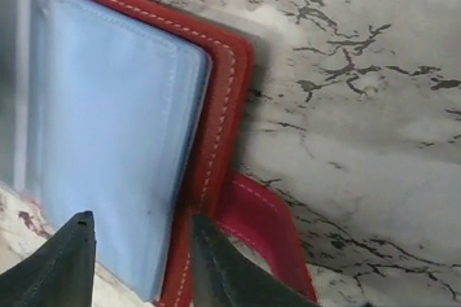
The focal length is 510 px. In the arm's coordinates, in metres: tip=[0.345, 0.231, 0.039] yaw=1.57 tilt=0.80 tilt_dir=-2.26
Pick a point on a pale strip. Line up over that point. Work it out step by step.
Pale strip: at (22, 83)
Where the gripper would land: (166, 208)
Error right in the image ~ -0.069 m
Error up in the image ~ 0.029 m
Image right, in the arm's axes = (cos(yaw), sin(yaw)) = (cos(1.57), sin(1.57)) = (0.001, 1.000)
Image up, in the arm's axes = (-sin(yaw), cos(yaw)) = (-1.000, 0.001)
Move = error right * image right + error up * image up = -0.069 * (0.001, 1.000) + 0.029 * (-1.000, 0.001) = (-0.029, -0.069) m
Target = tip + move = (0.345, 0.231) + (-0.029, -0.069) = (0.316, 0.162) m
Length of the move = sqrt((-0.029)**2 + (-0.069)**2) = 0.075 m
Lined up to begin with (within 0.02 m)? 0.075 >= 0.02, so no
